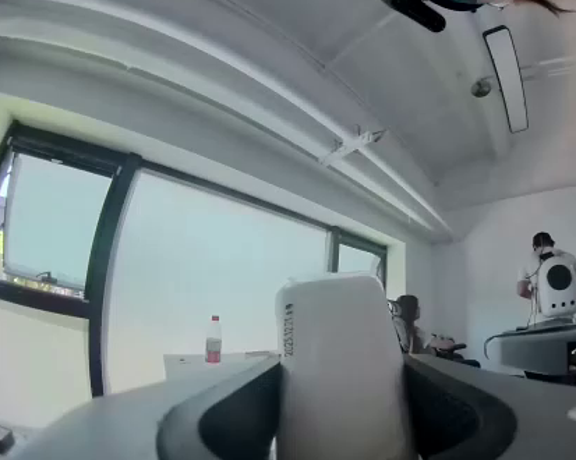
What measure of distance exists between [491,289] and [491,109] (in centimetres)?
229.2

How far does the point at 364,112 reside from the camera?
2.090m

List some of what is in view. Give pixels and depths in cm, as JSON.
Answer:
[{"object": "packet", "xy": [339, 391], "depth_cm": 7.8}]

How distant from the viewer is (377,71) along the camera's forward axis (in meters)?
1.809

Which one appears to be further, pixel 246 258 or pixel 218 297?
pixel 246 258

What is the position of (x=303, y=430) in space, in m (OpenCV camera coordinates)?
(0.002, 0.094, 0.075)

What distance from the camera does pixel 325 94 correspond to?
5.604 ft

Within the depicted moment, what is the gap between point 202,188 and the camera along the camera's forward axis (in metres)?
1.417

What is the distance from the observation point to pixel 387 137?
2250mm

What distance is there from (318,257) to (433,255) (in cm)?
208.2

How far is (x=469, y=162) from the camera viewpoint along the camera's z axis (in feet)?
8.397

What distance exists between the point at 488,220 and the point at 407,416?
11.248ft

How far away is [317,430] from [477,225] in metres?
3.454

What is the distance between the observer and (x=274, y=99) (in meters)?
1.048

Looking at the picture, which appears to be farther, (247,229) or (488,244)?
(488,244)

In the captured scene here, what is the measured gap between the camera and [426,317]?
7.550 ft

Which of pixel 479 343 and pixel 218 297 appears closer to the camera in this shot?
pixel 218 297

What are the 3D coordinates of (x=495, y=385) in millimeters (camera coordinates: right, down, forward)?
(69, 54, 38)
